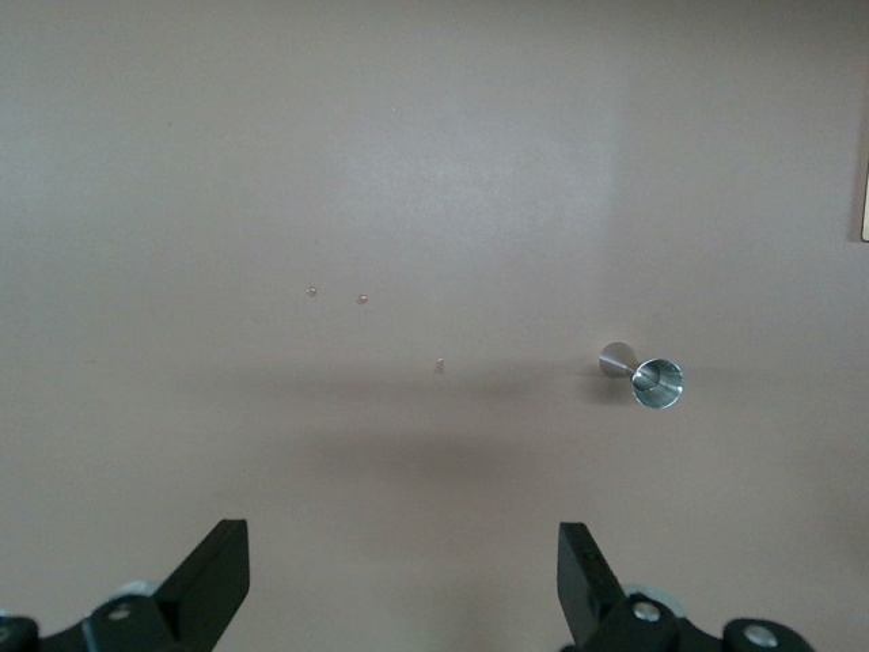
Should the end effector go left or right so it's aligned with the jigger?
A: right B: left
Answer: A
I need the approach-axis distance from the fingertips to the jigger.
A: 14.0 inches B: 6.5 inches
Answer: A
